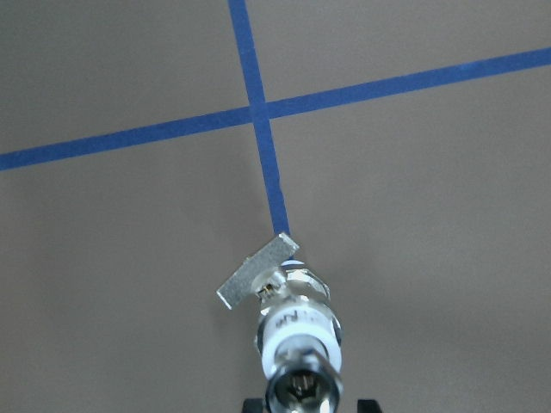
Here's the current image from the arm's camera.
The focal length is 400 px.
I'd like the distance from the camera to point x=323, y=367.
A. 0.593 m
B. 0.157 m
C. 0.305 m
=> B. 0.157 m
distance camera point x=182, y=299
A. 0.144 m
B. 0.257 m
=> B. 0.257 m
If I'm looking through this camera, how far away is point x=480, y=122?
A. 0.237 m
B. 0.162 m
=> A. 0.237 m
